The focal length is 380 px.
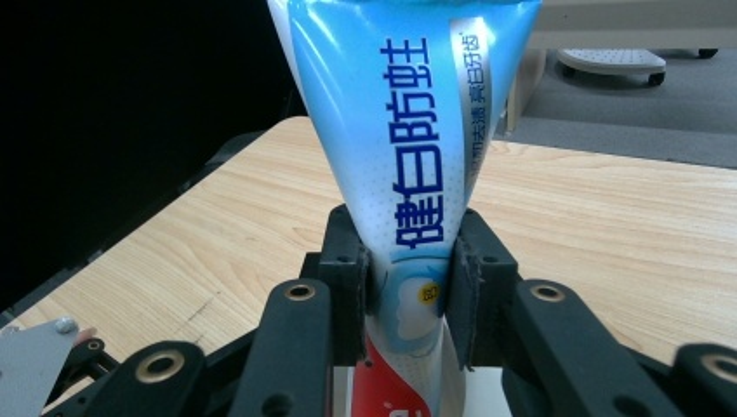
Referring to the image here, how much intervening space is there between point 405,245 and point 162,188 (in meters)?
1.583

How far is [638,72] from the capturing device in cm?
151.3

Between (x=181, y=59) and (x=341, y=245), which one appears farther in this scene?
(x=181, y=59)

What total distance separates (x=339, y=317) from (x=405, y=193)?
2.9cm

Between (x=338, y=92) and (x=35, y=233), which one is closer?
(x=338, y=92)

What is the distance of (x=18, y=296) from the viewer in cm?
113.9

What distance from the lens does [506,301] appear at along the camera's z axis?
7.5cm

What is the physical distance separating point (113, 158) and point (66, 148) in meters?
0.141

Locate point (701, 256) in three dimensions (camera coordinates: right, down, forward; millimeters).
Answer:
(211, 31, 238)

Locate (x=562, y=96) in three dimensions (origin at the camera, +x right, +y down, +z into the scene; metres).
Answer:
(0.839, -0.483, 1.622)

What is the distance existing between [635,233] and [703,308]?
62 mm

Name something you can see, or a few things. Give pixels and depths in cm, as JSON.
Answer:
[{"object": "blue-and-white toothpaste tube", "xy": [409, 148], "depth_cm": 7.6}]

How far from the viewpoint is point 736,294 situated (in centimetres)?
21.5

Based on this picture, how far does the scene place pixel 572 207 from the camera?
290mm

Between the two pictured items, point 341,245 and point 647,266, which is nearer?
point 341,245

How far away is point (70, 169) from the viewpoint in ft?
3.761

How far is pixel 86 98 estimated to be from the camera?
44.03 inches

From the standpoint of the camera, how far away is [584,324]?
0.202 feet
